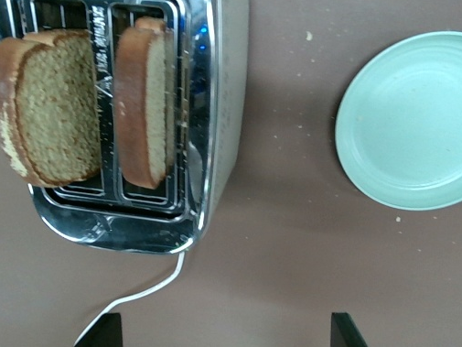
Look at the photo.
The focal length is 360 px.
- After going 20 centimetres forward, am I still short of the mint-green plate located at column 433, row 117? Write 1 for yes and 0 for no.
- 1
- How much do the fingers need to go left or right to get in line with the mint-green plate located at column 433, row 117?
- Right 21.8 centimetres
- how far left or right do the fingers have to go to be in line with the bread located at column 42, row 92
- Left 12.3 centimetres
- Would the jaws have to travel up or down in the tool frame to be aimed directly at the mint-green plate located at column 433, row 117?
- Up
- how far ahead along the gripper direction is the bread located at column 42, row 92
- About 7.1 centimetres
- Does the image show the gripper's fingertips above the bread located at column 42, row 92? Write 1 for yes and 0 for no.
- 0
